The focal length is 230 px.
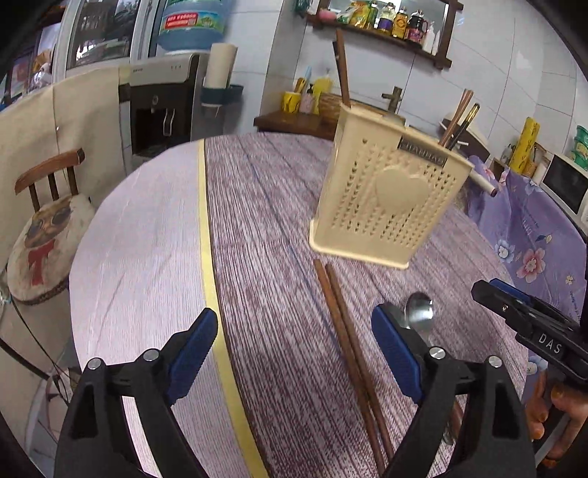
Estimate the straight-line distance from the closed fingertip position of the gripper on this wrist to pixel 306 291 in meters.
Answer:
0.079

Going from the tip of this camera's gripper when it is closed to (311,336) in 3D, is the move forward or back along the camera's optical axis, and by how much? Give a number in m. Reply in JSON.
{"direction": "forward", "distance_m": 0.044}

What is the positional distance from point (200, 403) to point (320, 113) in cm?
97.9

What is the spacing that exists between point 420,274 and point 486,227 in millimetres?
736

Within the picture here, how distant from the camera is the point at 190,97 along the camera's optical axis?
0.558 metres

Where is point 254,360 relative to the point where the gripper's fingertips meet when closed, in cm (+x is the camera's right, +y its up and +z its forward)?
(-3.0, -4.9, 2.0)

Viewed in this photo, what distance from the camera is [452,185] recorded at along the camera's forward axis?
177 millimetres

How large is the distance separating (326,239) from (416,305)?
0.119 meters

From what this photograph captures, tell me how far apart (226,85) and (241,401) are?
812mm

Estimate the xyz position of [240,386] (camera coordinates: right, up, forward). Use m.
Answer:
(-0.038, -0.098, 0.133)

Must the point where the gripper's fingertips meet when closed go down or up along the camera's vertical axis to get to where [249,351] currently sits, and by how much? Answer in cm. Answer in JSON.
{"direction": "down", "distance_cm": 4.4}

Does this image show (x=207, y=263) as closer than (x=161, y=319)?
No

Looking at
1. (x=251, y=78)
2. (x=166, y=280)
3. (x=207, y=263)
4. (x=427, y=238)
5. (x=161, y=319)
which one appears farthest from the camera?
(x=251, y=78)

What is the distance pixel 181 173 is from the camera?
32.0 centimetres

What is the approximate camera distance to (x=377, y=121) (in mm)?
148

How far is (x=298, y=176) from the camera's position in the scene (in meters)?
0.385

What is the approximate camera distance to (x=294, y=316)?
0.608 feet

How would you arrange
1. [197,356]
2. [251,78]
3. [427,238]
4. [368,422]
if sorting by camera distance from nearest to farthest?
[197,356] < [368,422] < [427,238] < [251,78]

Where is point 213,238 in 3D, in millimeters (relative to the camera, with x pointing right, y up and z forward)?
(-89, 10, 234)

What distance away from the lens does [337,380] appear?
0.490 feet

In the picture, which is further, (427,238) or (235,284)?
(427,238)

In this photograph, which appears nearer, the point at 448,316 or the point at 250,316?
the point at 250,316

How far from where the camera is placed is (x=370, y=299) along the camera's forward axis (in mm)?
215

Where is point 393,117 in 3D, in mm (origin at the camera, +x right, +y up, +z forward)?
(362, 478, 674)

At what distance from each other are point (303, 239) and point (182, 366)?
0.685 ft

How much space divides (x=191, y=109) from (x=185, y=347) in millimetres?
785

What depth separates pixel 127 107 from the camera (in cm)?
56.8
